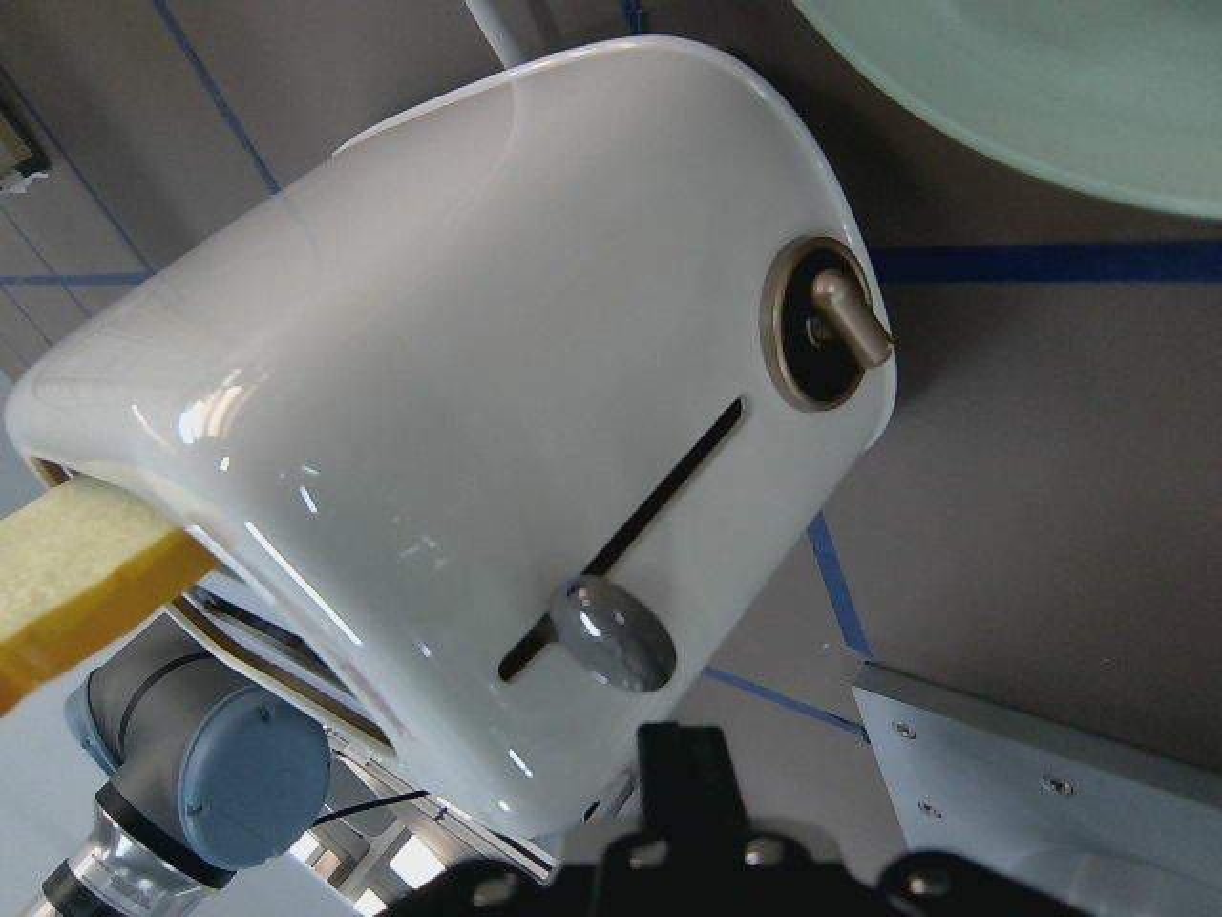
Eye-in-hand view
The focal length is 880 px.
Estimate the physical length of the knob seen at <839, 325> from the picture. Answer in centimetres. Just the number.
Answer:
3.8
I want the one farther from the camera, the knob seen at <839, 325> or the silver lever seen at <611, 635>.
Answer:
knob
